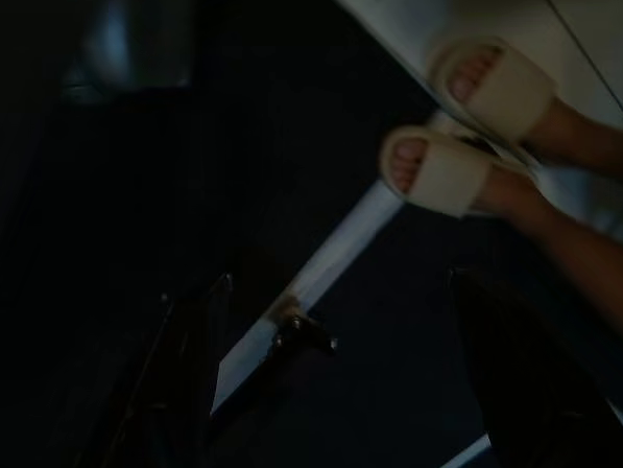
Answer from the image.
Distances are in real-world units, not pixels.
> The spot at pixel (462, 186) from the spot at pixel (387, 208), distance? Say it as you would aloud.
One hundred sixteen millimetres
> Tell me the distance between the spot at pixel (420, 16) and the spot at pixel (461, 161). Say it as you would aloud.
Two hundred sixteen millimetres
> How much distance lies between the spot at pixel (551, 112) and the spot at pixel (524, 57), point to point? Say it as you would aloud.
Eighty-four millimetres
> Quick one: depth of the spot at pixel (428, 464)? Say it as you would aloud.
Eight hundred sixty-eight millimetres
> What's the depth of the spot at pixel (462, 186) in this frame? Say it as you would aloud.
Five hundred eighty-eight millimetres
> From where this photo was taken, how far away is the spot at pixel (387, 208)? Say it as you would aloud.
Six hundred forty-nine millimetres
